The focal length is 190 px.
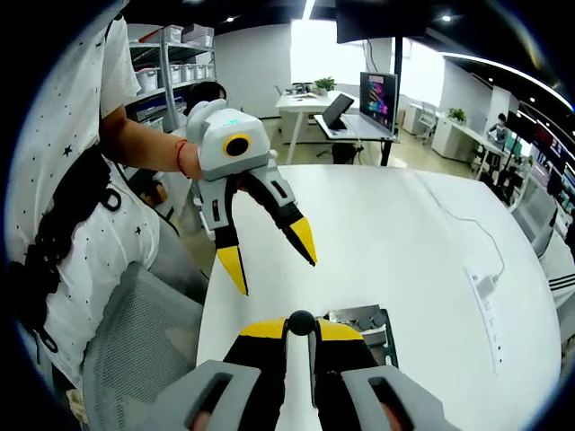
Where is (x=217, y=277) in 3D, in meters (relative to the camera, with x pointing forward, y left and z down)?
(0.334, 0.148, 0.094)

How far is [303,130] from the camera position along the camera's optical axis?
2.579 metres

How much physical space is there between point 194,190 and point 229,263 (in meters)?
0.775

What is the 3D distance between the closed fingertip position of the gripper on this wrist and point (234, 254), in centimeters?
9.1

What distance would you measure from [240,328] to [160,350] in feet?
0.481

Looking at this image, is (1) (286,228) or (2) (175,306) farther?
(2) (175,306)

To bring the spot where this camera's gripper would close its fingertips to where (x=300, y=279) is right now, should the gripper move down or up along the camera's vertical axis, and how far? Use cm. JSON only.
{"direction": "down", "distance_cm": 3.0}

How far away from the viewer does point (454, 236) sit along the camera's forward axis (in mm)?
383

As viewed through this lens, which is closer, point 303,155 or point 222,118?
point 222,118

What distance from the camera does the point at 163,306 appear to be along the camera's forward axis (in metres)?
0.233

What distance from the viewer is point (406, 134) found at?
3.091 metres

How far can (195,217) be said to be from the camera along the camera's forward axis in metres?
0.896

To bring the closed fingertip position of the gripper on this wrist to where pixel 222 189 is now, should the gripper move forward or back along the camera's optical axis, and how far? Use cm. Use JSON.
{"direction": "forward", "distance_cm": 6.4}

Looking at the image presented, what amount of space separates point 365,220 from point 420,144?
351.9cm

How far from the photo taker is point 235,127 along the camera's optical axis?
14.9 centimetres

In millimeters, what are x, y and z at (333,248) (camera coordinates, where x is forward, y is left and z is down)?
(377, -77, 40)

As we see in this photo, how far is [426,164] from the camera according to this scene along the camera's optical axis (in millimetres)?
2156

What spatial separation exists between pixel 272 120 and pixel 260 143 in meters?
4.132

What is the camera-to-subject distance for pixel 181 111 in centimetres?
143.9

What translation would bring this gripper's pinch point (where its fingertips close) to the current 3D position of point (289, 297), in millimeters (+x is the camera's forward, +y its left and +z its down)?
(182, 14, 55)

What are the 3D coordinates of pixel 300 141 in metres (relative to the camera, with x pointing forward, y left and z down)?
(2.695, -0.076, -1.322)

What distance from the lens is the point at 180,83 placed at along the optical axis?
4.143 ft

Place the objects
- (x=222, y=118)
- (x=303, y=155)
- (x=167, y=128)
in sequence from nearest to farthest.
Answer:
(x=222, y=118) → (x=167, y=128) → (x=303, y=155)

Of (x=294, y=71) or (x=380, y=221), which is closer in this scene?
(x=380, y=221)

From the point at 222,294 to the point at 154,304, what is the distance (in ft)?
0.417

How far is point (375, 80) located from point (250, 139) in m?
0.703

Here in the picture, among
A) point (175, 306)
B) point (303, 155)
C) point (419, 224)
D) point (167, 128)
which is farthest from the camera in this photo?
point (303, 155)
